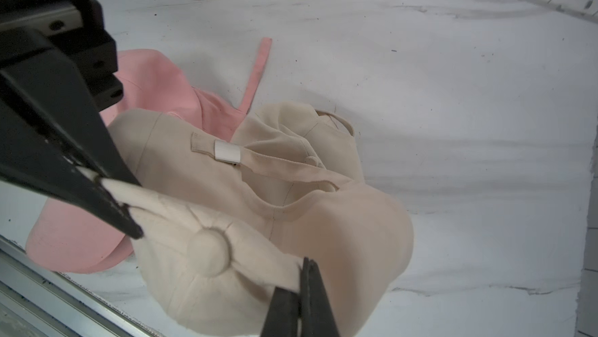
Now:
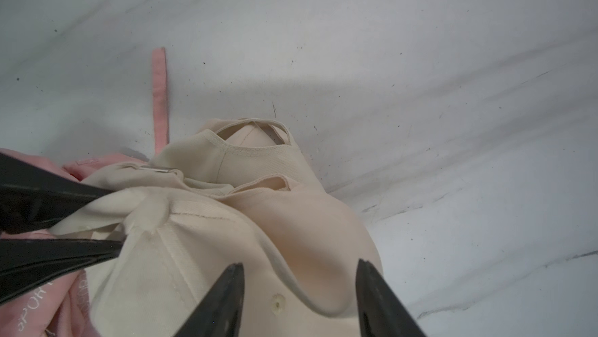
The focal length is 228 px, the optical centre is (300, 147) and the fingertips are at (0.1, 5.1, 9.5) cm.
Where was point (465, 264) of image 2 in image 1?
[435, 264]
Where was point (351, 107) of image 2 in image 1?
[387, 130]
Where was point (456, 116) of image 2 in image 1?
[455, 164]
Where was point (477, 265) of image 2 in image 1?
[443, 268]
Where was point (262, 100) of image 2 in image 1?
[328, 101]
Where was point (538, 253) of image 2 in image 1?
[485, 275]
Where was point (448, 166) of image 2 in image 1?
[442, 194]
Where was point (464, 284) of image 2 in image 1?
[431, 278]
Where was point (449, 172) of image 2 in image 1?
[441, 197]
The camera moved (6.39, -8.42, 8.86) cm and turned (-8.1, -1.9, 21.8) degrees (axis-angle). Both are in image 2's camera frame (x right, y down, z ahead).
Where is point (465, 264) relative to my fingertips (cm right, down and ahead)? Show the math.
In image 1: (435, 264)
Lens distortion: small
Without the rotation = (435, 264) rotated by (8.1, 1.9, -21.8) degrees = (466, 172)
Disparity in y = 172 - 264 = -92 px
Pixels from centre = 172 - 147 = 25 px
Depth = (focal length * move down - pixels from centre * move ahead) / disparity = (228 * (-8.42) - 25 * 8.86) / (-92) = (-1919.76 - 221.5) / (-92) = -2141.26 / (-92) = 23.3 cm
Right of the camera ~ 16.9 cm
Down from the camera ~ 11.3 cm
From the fingertips = (right, down, depth) - fingertips = (16.9, 11.3, 23.3) - (0.1, 5.1, 9.5) = (16.8, 6.2, 13.8) cm
Would closing now pinch that exact spot? no
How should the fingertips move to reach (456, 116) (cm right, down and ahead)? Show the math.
In image 1: (455, 164)
Lens distortion: small, but non-square pixels can throw off triangulation
Depth ~ 24.3 cm
Right of the camera ~ 16.7 cm
Down from the camera ~ -3.0 cm
From the fingertips = (right, down, depth) - fingertips = (16.7, -3.0, 24.3) - (0.1, 5.1, 9.5) = (16.6, -8.1, 14.8) cm
Would closing now pinch that exact spot? no
